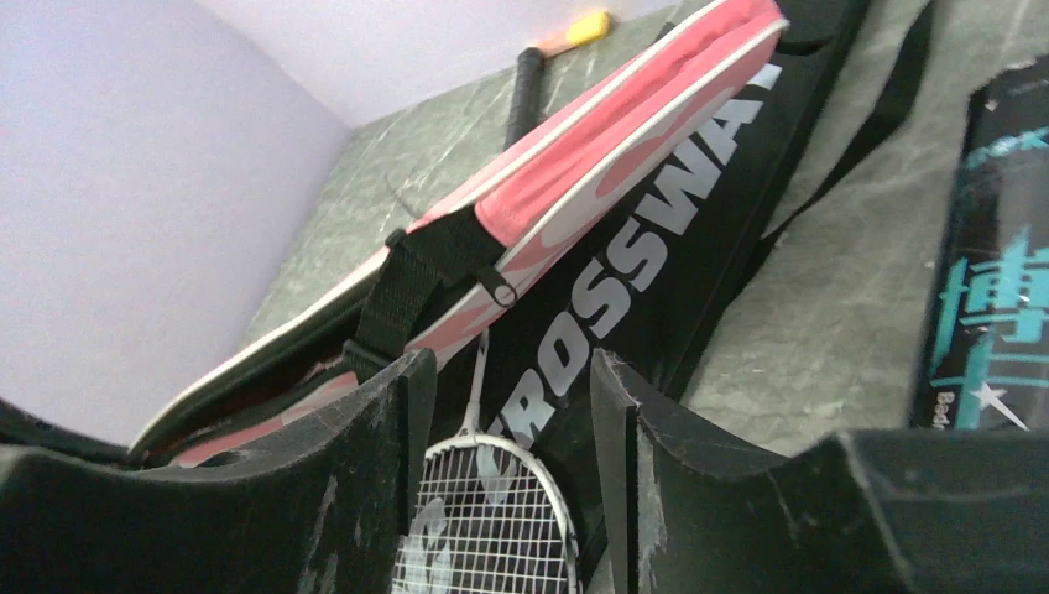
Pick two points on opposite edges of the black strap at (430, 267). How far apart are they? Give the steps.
Actual span ≈ 6.5 cm
Edge pixels: (358, 323), (483, 227)
Span in the image = √((483 - 358)² + (323 - 227)²) = 158 px
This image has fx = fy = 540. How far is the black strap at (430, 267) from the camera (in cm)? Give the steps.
Depth = focal length · actual span / span in the image = 540 · 6.5 / 158 = 22.2 cm
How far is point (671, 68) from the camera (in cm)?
22.7
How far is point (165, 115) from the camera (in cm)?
75.2
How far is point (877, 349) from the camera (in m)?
0.25
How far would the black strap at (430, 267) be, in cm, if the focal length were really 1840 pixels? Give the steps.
Depth = focal length · actual span / span in the image = 1840 · 6.5 / 158 = 75.7 cm
